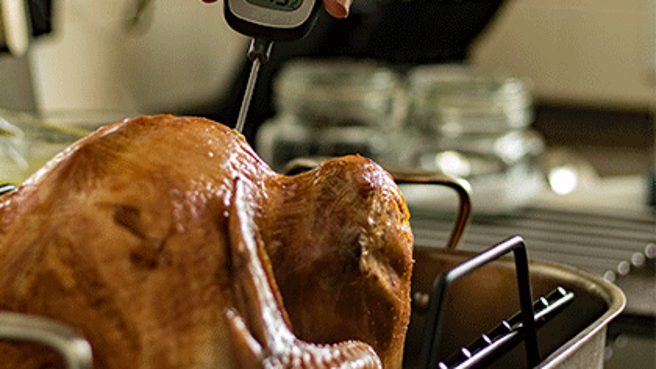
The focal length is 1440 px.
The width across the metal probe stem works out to 4 millimeters.
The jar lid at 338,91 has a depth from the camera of 1129 millimeters.
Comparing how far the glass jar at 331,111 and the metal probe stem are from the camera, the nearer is the metal probe stem.
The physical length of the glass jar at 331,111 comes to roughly 114 millimeters.
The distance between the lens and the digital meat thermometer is 652 millimeters.
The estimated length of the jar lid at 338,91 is 97 millimeters.
